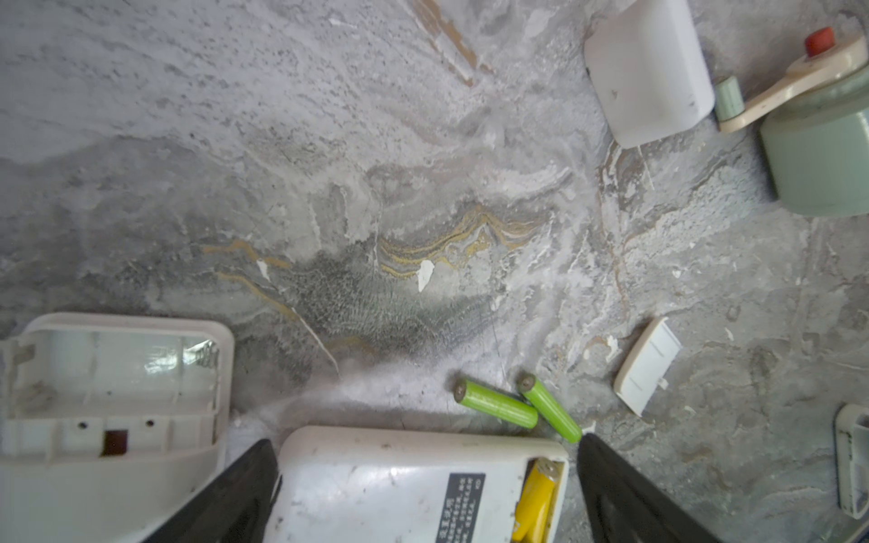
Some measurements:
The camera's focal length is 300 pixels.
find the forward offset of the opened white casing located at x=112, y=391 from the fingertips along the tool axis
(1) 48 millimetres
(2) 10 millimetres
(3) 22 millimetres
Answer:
(2)
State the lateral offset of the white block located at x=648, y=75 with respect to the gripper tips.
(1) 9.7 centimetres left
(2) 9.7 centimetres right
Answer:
(2)
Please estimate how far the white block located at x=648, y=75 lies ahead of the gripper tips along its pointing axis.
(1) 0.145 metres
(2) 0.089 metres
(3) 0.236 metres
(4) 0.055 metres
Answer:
(2)
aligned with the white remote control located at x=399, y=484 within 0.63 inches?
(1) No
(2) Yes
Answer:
(1)
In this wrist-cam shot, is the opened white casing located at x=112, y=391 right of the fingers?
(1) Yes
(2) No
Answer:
(2)
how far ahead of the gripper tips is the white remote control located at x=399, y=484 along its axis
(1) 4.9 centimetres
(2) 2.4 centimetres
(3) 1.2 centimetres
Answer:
(3)
